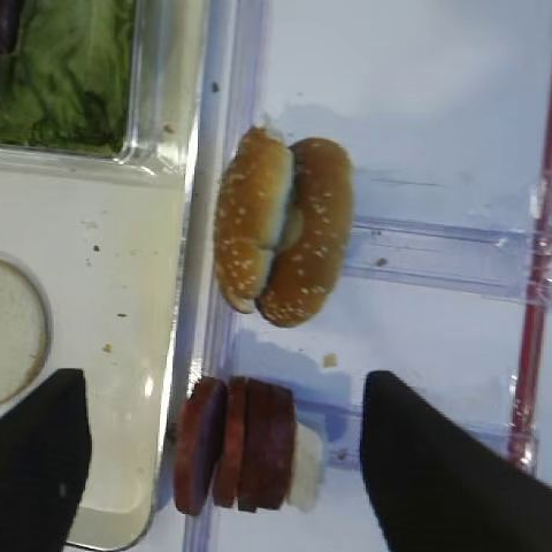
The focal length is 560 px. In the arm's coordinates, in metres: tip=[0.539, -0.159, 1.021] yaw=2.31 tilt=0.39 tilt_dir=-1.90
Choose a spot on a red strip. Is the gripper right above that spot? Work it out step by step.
Red strip: at (546, 242)
Going straight down, the gripper lands at: (281, 318)
Offset right in the picture ~ 0.134 m
Offset up in the picture ~ 0.035 m
Picture right, in the arm's axes = (cos(yaw), sin(yaw)) = (cos(2.31), sin(2.31)) = (-0.674, 0.739)
Picture up, in the arm's axes = (-sin(yaw), cos(yaw)) = (-0.739, -0.674)
Move = offset right * picture right + offset up * picture up = 0.134 * (-0.674, 0.739) + 0.035 * (-0.739, -0.674) = (-0.116, 0.075) m
New position = tip + move = (0.539, -0.159) + (-0.116, 0.075) = (0.423, -0.084) m
Distance to move = sqrt((-0.116)**2 + 0.075**2) = 0.138 m
Lined up (within 0.02 m)? 0.138 >= 0.02, so no
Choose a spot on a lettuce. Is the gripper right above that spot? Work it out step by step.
Lettuce: at (66, 75)
Going straight down, the gripper lands at: (281, 318)
Offset right in the picture ~ -0.121 m
Offset up in the picture ~ 0.123 m
Picture right, in the arm's axes = (cos(yaw), sin(yaw)) = (cos(2.31), sin(2.31)) = (-0.674, 0.739)
Picture up, in the arm's axes = (-sin(yaw), cos(yaw)) = (-0.739, -0.674)
Move = offset right * picture right + offset up * picture up = -0.121 * (-0.674, 0.739) + 0.123 * (-0.739, -0.674) = (-0.009, -0.172) m
New position = tip + move = (0.539, -0.159) + (-0.009, -0.172) = (0.530, -0.331) m
Distance to move = sqrt((-0.009)**2 + (-0.172)**2) = 0.172 m
Lined up (within 0.02 m)? 0.172 >= 0.02, so no
